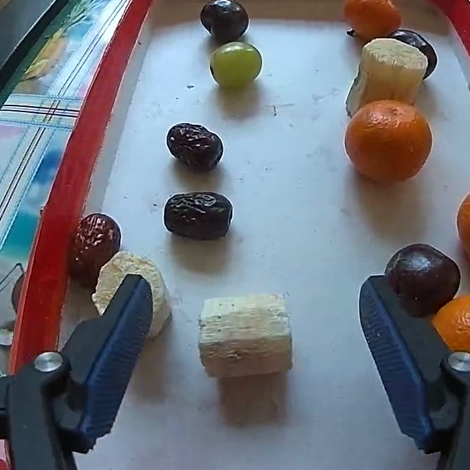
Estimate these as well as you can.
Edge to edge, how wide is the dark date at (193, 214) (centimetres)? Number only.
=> 1.8
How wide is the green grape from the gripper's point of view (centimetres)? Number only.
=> 2.5
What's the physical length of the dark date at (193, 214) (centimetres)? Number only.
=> 2.6
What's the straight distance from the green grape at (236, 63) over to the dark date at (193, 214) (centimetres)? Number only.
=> 8.1
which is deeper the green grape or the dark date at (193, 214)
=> green grape
